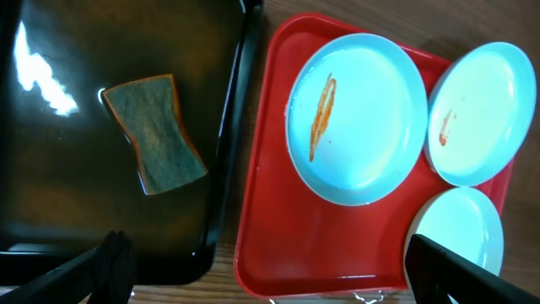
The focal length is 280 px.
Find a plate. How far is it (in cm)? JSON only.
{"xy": [355, 129], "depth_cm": 31.5}
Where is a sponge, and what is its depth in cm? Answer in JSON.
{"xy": [141, 100], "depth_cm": 20.9}
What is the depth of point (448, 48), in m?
0.35
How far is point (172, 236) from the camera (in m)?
0.26
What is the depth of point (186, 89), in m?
0.25
